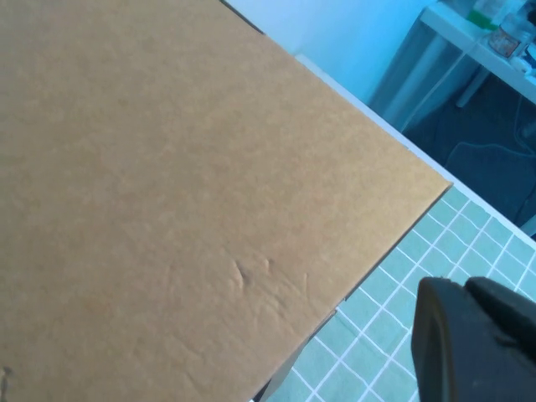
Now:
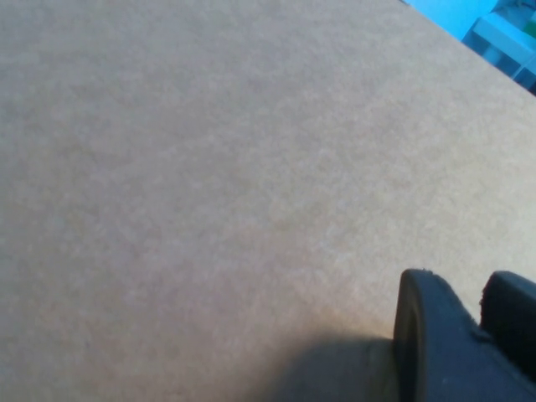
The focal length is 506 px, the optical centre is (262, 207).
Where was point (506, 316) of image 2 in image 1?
on the gripper
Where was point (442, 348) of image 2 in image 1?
on the gripper
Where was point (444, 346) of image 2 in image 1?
on the gripper
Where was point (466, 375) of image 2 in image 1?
on the gripper
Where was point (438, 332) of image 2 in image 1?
on the gripper
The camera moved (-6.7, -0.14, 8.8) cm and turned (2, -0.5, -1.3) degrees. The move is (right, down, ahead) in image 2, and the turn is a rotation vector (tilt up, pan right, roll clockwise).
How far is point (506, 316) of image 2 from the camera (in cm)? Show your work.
Match in image 1: it moves with the camera, so can't triangulate
Depth ~ 10.4 cm
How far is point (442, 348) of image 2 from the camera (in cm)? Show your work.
Match in image 1: it moves with the camera, so can't triangulate
Depth ~ 7.3 cm
